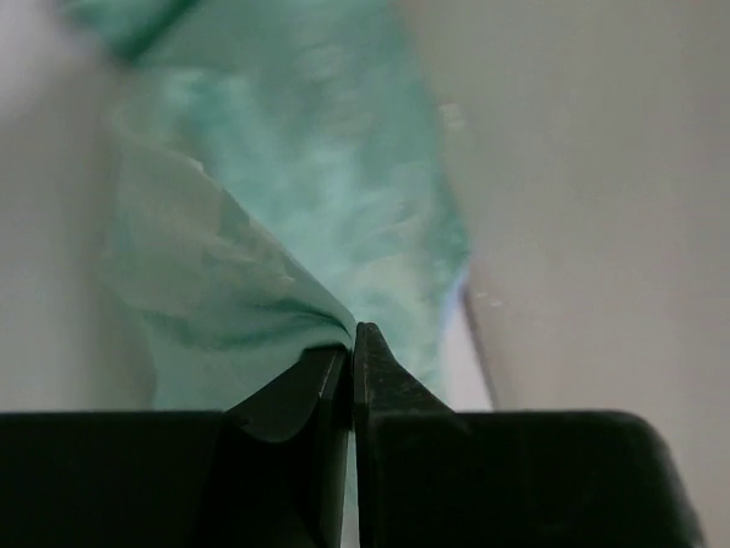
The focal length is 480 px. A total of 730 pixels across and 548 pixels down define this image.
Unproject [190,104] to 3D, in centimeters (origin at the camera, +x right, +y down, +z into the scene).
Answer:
(-8.5, -8.3, 23.5)

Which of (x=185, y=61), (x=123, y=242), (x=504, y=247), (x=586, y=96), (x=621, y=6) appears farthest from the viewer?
(x=504, y=247)

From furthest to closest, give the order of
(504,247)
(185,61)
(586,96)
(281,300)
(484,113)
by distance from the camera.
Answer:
(504,247), (484,113), (586,96), (185,61), (281,300)

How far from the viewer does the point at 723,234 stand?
1.268ft

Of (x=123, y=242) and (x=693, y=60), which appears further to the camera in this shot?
(x=693, y=60)

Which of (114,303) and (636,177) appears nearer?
(114,303)

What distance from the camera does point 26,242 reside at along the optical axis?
19.9 centimetres

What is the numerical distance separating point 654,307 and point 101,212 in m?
0.473

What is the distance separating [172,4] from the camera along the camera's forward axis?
247mm

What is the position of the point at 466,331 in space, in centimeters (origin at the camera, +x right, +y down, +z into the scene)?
(12.3, 7.0, 57.9)

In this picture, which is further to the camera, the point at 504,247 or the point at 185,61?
the point at 504,247

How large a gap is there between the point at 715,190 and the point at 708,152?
0.034 m

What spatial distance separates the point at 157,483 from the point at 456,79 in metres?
0.419

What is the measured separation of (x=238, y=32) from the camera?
269mm

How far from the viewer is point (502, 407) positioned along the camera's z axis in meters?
0.671

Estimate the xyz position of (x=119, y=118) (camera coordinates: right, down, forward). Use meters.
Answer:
(-0.115, -0.073, 0.225)

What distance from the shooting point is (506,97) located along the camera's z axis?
0.391 m

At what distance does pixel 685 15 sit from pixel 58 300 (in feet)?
1.309

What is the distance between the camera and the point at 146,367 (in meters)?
0.231

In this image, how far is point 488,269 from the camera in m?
0.518

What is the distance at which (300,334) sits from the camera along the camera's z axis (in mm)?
182

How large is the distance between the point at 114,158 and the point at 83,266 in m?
0.052

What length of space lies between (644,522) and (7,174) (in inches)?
9.34
